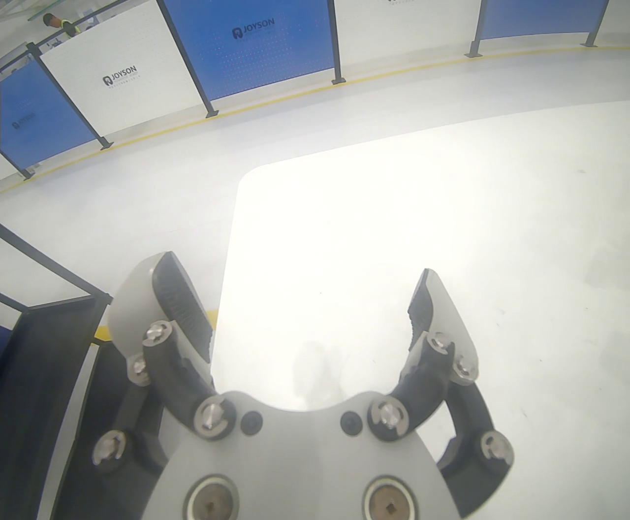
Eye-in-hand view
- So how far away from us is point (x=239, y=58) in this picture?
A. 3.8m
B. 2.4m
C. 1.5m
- B. 2.4m
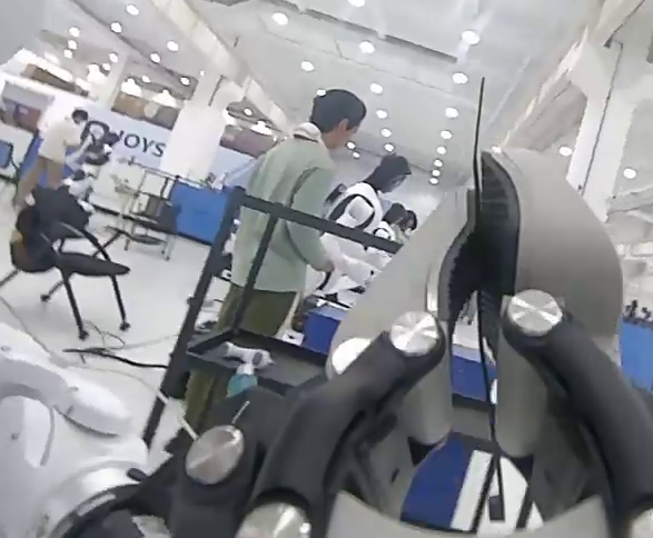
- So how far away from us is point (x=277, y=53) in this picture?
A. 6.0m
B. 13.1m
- A. 6.0m
